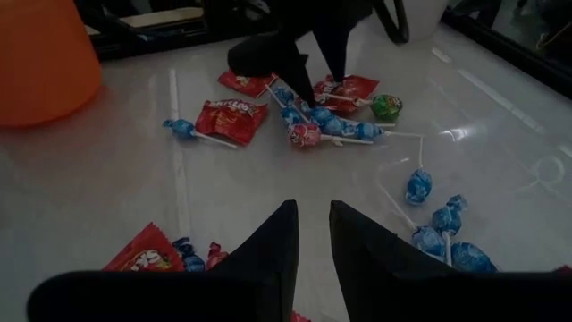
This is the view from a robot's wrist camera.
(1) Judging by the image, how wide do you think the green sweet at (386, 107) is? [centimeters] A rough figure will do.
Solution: I'd say 3 centimeters.
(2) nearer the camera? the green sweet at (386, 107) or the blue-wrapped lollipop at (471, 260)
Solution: The closer one is the blue-wrapped lollipop.
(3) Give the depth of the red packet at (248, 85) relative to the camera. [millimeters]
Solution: Looks like 382 millimeters.
